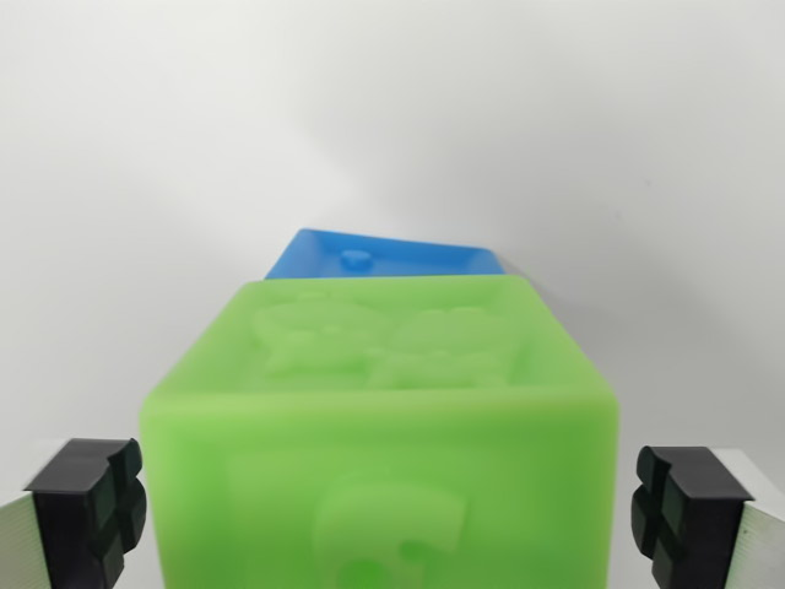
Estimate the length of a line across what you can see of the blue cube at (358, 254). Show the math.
True size: about 5.5 cm
Endpoints: (283, 254), (492, 254)
Size in the image = 492 - 283 = 209 px
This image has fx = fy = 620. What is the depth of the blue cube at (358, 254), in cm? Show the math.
Distance from the camera = focal length * true size / size in the image = 620 * 5.5 / 209 = 16.3 cm
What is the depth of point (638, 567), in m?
0.20
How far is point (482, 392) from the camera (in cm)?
7.5
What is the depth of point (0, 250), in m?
0.17
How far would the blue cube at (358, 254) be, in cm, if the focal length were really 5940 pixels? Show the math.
Distance from the camera = focal length * true size / size in the image = 5940 * 5.5 / 209 = 156.3 cm
